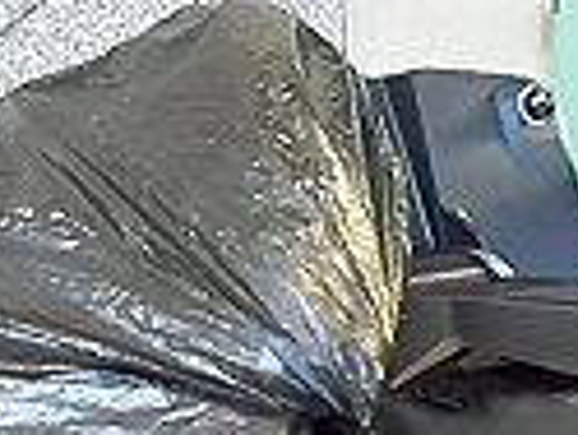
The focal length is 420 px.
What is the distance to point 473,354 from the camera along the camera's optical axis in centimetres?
29.6

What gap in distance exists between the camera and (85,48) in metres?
0.672

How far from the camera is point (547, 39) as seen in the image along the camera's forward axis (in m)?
1.082

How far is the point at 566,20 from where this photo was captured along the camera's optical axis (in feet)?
3.553

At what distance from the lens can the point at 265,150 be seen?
0.159 metres

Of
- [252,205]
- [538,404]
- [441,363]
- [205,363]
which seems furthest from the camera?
[441,363]

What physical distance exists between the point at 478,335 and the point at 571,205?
43.1cm

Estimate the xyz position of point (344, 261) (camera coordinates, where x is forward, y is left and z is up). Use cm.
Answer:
(14.2, -1.8, -1.5)

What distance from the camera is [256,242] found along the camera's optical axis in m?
0.136

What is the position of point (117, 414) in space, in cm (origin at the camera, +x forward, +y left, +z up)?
(11.7, 4.9, -5.7)

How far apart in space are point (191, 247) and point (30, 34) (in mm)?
709

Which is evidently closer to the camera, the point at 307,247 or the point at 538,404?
the point at 307,247

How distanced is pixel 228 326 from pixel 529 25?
1.211 meters

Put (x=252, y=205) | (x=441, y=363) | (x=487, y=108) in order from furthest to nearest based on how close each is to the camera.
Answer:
(x=487, y=108) → (x=441, y=363) → (x=252, y=205)

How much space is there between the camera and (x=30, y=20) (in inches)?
25.64

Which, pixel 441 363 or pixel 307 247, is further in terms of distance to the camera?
pixel 441 363

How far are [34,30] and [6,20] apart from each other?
4.2 cm

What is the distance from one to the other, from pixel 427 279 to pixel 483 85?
1.187 feet

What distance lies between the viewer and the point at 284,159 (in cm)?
15.8

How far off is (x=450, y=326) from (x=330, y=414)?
18.8cm

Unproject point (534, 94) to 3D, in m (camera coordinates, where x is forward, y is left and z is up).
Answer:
(0.610, -0.339, 0.171)

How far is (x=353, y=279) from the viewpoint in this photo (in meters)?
0.140
